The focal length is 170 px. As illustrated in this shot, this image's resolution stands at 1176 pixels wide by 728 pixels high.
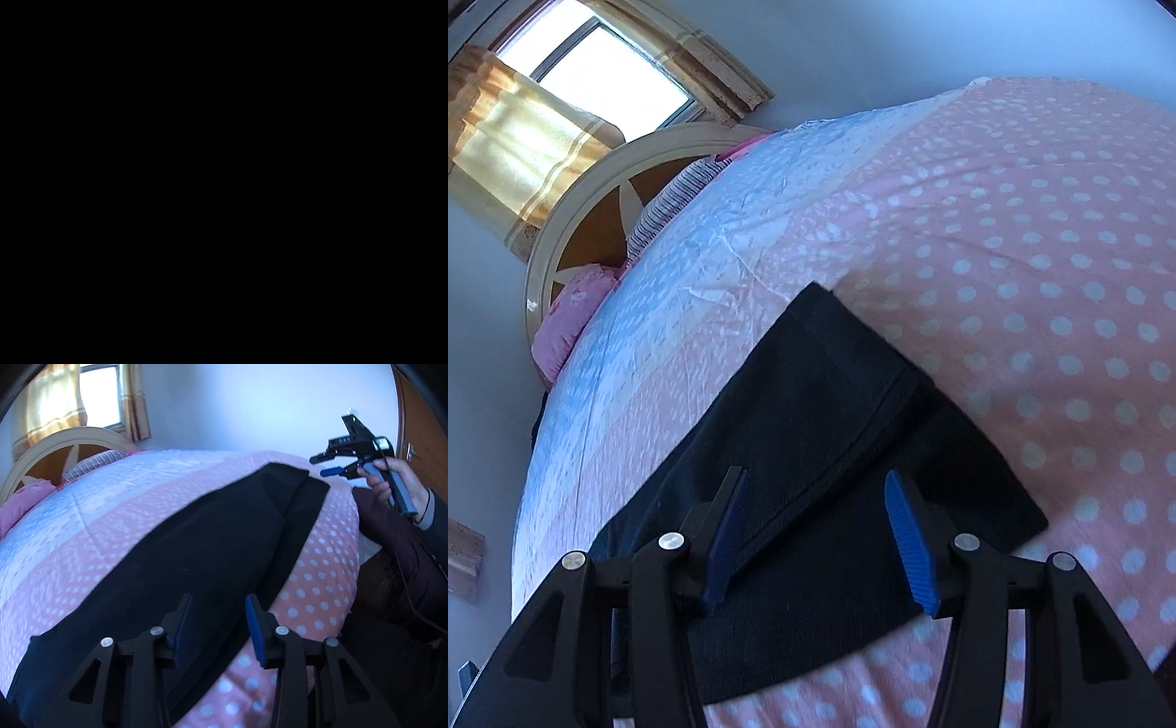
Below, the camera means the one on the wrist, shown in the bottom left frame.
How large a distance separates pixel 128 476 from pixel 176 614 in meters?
0.699

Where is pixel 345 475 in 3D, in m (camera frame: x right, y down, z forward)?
(0.271, -0.171, 0.264)

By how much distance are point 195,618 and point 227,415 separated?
1864 millimetres

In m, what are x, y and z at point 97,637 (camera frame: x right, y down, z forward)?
(-0.124, 0.084, 0.127)

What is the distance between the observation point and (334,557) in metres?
0.198

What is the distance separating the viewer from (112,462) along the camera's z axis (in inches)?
43.01

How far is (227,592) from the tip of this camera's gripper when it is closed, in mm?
36

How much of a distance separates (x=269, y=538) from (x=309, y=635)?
134 millimetres

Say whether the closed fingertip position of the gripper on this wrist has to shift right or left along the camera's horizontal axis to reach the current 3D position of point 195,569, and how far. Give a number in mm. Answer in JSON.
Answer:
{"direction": "left", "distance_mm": 25}

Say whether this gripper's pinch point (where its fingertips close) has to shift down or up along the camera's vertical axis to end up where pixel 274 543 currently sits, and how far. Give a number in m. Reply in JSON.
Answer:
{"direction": "up", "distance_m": 0.049}

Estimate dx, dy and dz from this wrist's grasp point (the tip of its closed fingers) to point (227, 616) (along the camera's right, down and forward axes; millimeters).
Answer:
(8, 21, 17)

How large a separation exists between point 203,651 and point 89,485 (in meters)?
0.916

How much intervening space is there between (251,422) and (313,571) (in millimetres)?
1633

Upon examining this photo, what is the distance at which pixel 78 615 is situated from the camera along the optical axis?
144mm

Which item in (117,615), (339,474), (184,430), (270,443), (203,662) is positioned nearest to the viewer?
(203,662)

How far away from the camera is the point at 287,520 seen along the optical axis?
257 millimetres

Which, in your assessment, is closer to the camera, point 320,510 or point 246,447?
point 320,510

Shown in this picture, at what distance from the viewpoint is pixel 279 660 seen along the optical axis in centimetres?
6.3

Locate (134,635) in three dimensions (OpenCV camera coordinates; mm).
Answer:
(-80, 76, 135)

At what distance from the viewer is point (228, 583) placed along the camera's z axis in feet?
0.570

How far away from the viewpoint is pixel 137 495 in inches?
15.71

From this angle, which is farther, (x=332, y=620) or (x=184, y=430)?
(x=184, y=430)

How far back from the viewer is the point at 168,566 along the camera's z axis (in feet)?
0.629

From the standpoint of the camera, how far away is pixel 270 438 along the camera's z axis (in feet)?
3.985

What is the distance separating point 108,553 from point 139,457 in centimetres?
108.7

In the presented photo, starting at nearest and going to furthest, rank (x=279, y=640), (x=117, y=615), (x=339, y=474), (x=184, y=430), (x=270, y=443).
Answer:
(x=279, y=640) → (x=117, y=615) → (x=339, y=474) → (x=270, y=443) → (x=184, y=430)

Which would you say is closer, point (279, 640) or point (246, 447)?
point (279, 640)
